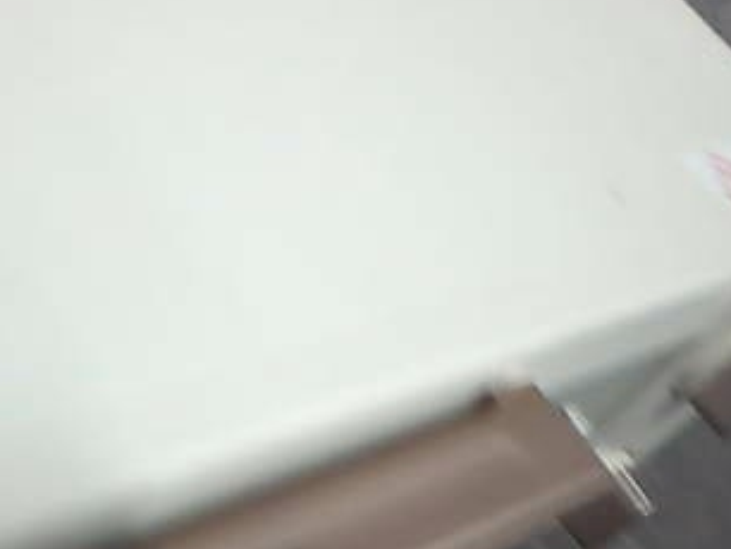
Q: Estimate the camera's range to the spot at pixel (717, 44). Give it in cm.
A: 33.8 centimetres
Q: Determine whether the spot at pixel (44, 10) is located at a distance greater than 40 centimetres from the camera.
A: no
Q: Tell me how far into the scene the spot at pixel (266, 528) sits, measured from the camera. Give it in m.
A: 0.180 metres
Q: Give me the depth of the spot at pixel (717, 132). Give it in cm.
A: 30.2 centimetres
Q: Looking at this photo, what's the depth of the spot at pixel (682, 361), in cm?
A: 30.9 centimetres
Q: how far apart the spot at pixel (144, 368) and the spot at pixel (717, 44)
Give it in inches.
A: 9.1 inches
